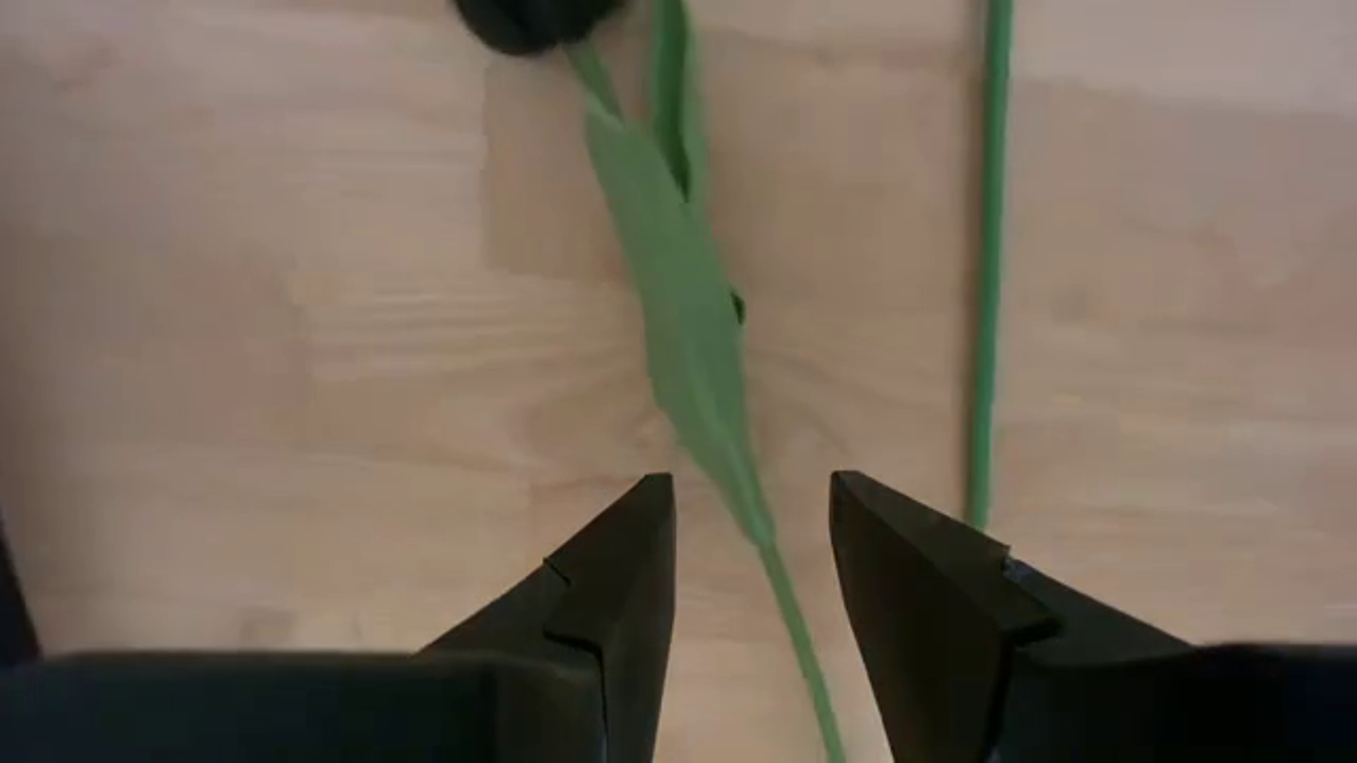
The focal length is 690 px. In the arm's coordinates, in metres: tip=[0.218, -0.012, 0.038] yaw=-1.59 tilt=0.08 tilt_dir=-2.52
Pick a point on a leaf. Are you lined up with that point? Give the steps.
Leaf: pixel (690, 338)
Going straight down, the gripper lands at: (722, 393)
Gap right in the picture: about -0.007 m
Gap up in the picture: about 0.013 m
Picture right, in the arm's axes = (cos(yaw), sin(yaw)) = (cos(-1.59), sin(-1.59)) = (-0.019, -1.000)
Picture up, in the arm's axes = (-sin(yaw), cos(yaw)) = (1.000, -0.019)
Move = gap right * picture right + gap up * picture up = -0.007 * (-0.019, -1.000) + 0.013 * (1.000, -0.019) = (0.013, 0.007) m
Goal = tip + move = (0.218, -0.012) + (0.013, 0.007) = (0.231, -0.005) m
Distance to move = sqrt(0.013^2 + 0.007^2) = 0.015 m
Lined up (within 0.02 m)? 0.015 < 0.02, so yes
